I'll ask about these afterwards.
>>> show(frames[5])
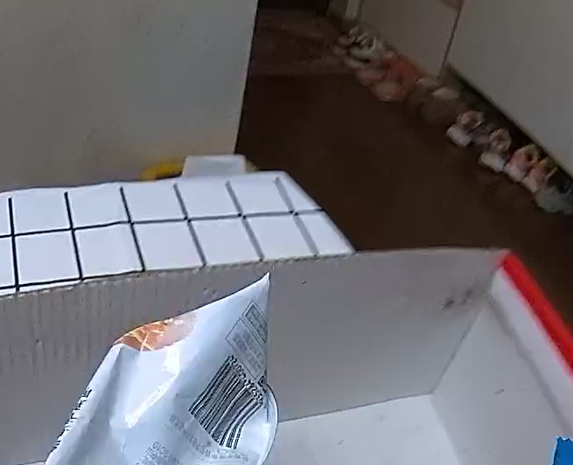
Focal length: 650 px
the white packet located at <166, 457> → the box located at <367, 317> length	6.7 inches
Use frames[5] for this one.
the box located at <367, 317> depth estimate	11.3 inches
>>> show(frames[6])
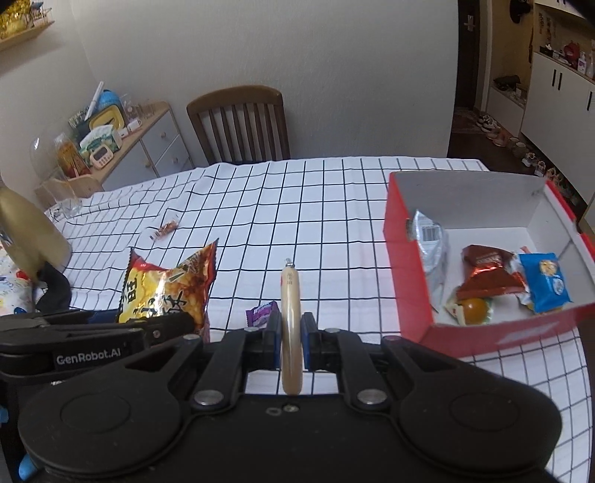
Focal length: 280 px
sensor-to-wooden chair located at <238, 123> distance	42.5 inches
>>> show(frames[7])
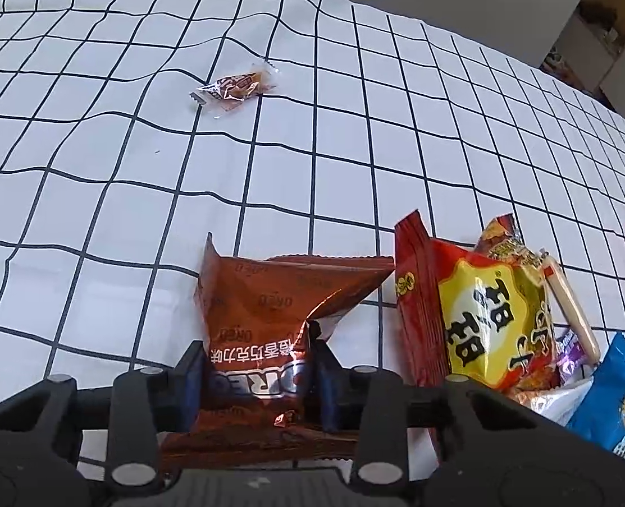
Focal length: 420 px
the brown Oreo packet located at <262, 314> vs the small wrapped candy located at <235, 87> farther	the small wrapped candy
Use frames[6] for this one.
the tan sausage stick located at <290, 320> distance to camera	5.1 inches
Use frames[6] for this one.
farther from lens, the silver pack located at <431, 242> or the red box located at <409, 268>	the silver pack
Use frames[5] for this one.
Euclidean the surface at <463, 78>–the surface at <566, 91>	19.7 inches
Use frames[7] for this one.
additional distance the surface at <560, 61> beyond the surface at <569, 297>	75.7 inches
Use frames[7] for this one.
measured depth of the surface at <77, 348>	6.2 inches
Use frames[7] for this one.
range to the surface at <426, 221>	9.7 inches
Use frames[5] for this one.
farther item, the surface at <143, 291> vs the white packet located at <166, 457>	the surface at <143, 291>
